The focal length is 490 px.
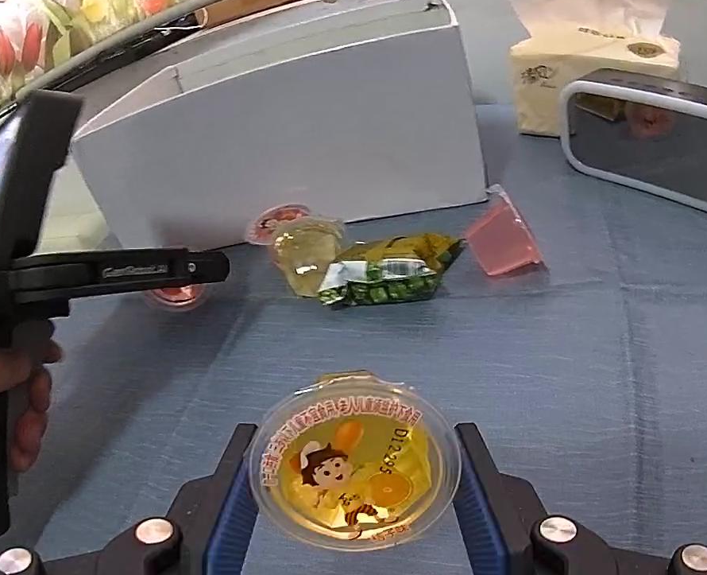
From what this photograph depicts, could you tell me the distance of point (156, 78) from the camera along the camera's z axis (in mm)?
435

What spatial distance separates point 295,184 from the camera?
0.319 meters

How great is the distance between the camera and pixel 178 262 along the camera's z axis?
22.3cm

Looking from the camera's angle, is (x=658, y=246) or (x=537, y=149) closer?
(x=658, y=246)

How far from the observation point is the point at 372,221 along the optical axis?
0.332m

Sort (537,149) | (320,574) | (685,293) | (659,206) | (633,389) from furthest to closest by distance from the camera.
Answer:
(537,149)
(659,206)
(685,293)
(633,389)
(320,574)

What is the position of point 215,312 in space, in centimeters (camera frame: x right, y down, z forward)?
(-8.6, 1.5, 29.7)

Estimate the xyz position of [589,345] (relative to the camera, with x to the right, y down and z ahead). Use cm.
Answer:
(10.8, 2.5, 20.3)

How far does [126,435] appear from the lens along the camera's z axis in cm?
23.4

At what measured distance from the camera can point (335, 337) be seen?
253 millimetres

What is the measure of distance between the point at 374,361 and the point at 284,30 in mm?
360

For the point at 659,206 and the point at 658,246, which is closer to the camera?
the point at 658,246

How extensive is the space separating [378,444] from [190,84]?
48.9 centimetres

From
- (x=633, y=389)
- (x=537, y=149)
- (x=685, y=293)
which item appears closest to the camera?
(x=633, y=389)

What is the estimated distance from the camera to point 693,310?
7.83 inches

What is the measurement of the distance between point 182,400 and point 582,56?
354 mm

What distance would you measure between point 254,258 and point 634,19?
343mm

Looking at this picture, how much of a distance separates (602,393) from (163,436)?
0.688ft

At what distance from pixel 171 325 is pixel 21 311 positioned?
13.4cm

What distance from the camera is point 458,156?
0.968 ft

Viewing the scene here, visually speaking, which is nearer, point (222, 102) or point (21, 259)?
point (21, 259)

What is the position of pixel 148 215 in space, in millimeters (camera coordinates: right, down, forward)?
(-155, -56, 345)

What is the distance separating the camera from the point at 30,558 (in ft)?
0.193
